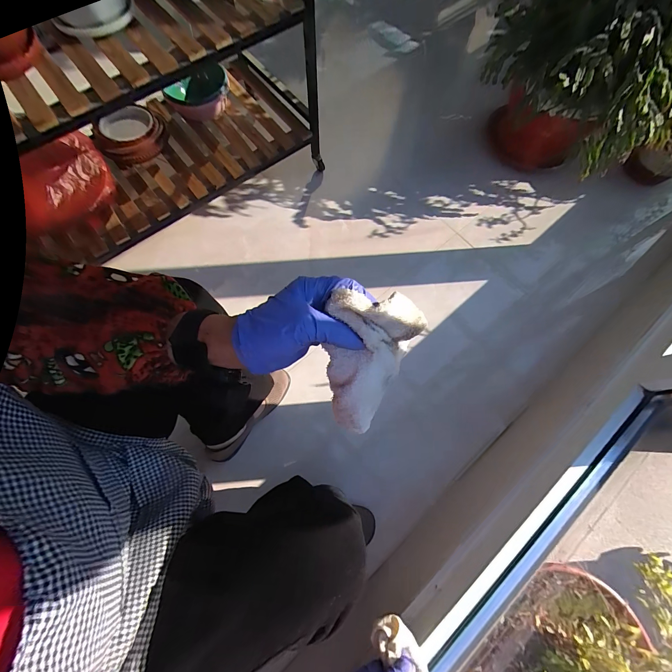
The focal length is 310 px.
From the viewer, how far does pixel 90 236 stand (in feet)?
2.479

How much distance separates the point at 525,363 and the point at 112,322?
7.920 feet

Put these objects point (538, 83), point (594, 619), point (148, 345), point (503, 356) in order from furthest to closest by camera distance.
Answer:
point (503, 356) > point (538, 83) > point (594, 619) > point (148, 345)

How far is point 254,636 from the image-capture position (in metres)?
0.267

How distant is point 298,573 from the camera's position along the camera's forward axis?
277mm

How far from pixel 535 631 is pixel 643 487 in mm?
648

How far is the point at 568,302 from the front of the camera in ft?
5.283

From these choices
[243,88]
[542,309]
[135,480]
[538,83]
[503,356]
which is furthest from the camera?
[503,356]

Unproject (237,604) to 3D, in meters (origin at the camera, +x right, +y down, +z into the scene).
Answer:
(-0.088, 0.240, 0.278)

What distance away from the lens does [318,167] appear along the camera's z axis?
102.4cm

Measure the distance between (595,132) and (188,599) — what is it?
1338mm

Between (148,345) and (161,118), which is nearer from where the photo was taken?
(148,345)

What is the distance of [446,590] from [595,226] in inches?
58.31

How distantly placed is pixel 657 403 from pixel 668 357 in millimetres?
85

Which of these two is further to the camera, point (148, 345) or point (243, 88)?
point (243, 88)

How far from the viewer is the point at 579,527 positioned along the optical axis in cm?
93.3

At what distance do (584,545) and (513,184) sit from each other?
3.743 ft

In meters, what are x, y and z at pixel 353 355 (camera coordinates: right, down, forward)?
(0.016, 0.018, 0.282)

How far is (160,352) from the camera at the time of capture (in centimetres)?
27.6

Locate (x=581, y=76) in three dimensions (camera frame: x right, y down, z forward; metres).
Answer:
(0.575, -0.609, 0.727)

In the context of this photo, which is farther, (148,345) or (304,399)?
(304,399)

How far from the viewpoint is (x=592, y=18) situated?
77.1 centimetres

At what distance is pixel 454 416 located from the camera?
2493 mm
